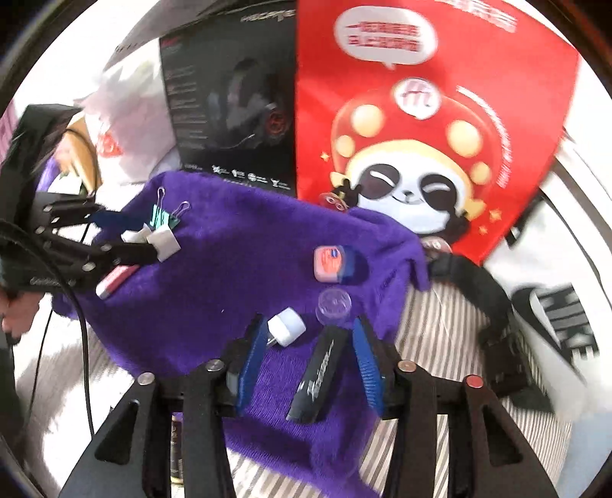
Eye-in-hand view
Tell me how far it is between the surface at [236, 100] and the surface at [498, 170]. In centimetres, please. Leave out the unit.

26.3

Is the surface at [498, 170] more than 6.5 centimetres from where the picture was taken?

yep

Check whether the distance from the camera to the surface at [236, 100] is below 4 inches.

nope

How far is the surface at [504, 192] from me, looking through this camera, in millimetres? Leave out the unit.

145

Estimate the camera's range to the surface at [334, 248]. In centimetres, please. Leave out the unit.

21.0

